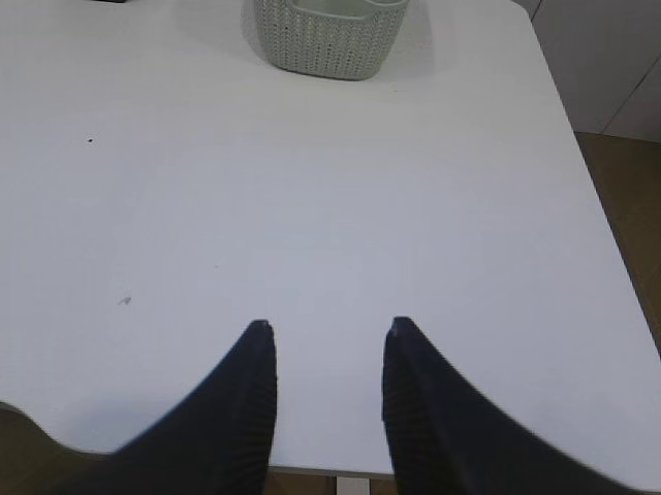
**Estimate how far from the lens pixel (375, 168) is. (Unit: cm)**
Roughly 45.6 cm.

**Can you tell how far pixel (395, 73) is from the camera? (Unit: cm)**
Estimated at 54.3 cm.

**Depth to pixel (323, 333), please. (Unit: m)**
0.355 m or so.

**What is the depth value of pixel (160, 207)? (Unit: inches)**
15.6 in from the camera.

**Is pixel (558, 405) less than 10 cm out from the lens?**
no

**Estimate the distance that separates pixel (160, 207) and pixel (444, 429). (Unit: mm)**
Just about 360 mm.

